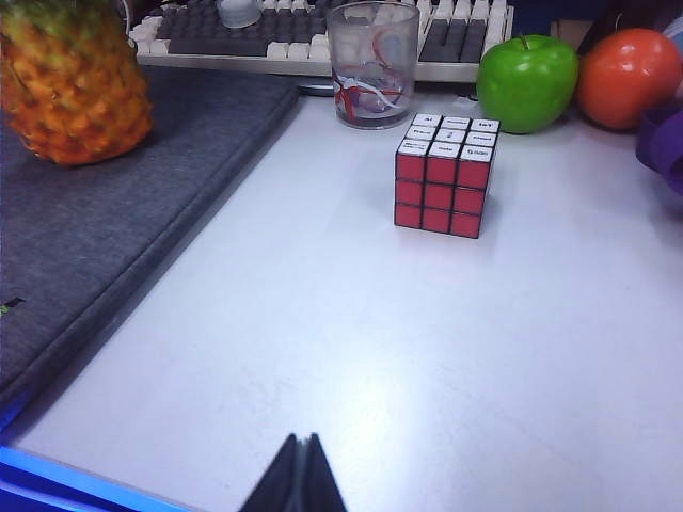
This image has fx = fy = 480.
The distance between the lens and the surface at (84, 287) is 26.8 centimetres.
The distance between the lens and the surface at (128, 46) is 36.5 centimetres.
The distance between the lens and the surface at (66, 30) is 32.2 centimetres.
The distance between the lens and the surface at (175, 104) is 45.4 centimetres.
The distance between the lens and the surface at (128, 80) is 36.4 centimetres.
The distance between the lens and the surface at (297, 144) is 43.2 centimetres.
